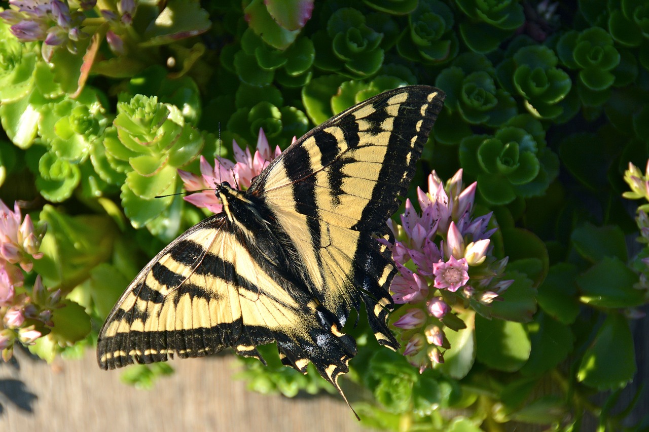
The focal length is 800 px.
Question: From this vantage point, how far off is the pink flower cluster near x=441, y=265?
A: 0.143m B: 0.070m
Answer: A

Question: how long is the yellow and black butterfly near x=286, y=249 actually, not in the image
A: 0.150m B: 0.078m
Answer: B

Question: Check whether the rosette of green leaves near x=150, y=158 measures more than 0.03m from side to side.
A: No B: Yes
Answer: A

